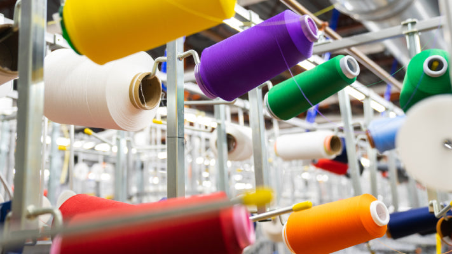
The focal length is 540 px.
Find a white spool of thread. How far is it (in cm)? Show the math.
Location: (101, 91)
Edges: (45, 85), (159, 96)
Size in the image = √((159 − 45)² + (96 − 85)²) = 115 px
Actual size ≈ 25.5 cm
Depth = focal length × actual size ÷ size in the image = 540 × 25.5 ÷ 115 = 119.7 cm
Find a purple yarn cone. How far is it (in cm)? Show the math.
Location: (255, 56)
Edges: (198, 84), (314, 24)
Size in the image = √((314 − 198)² + (84 − 24)²) = 131 px
Actual size ≈ 26.4 cm
Depth = focal length × actual size ÷ size in the image = 540 × 26.4 ÷ 131 = 108.8 cm
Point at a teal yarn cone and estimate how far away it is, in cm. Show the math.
Location: (311, 87)
Edges: (267, 110), (356, 63)
Size in the image = √((356 − 267)² + (110 − 63)²) = 101 px
Actual size ≈ 24.2 cm
Depth = focal length × actual size ÷ size in the image = 540 × 24.2 ÷ 101 = 129.4 cm
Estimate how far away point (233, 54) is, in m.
1.09
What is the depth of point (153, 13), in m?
0.89
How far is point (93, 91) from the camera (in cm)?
116.2
